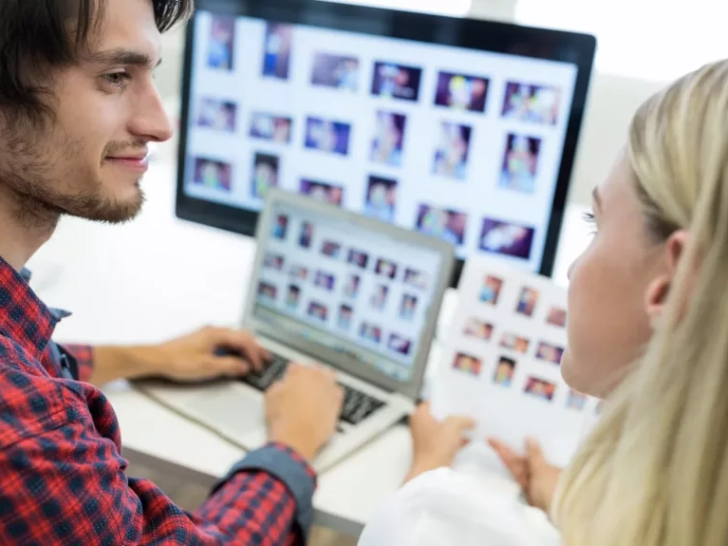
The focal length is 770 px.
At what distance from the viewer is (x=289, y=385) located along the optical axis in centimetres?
101

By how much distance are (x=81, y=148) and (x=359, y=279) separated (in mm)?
460

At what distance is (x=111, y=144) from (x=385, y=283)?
0.43 m

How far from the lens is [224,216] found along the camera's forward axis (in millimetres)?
1307

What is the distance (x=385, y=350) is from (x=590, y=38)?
491mm

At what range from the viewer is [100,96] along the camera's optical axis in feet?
2.40

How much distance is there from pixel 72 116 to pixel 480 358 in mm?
583

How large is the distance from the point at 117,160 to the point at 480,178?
0.54m

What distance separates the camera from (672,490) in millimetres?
542

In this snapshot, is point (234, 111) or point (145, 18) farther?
point (234, 111)

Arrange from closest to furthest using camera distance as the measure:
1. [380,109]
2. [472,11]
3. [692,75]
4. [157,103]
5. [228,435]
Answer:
[692,75] < [157,103] < [228,435] < [380,109] < [472,11]

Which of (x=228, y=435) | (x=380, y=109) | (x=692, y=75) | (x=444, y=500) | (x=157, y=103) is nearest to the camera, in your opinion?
(x=692, y=75)

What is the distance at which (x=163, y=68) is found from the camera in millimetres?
1942

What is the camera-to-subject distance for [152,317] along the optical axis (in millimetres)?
1225

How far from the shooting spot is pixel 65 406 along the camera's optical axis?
2.01 feet

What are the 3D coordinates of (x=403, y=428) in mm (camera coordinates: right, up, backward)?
(52, -205, -1017)

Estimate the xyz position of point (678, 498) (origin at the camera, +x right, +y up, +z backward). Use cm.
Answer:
(21, -15, -54)

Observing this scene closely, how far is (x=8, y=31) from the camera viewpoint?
0.65 m

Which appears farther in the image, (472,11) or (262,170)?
(472,11)

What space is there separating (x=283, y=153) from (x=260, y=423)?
461 mm

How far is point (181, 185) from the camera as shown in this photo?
132cm

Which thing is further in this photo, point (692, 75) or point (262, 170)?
point (262, 170)

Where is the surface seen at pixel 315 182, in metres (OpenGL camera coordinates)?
(-0.08, 0.14, -1.23)
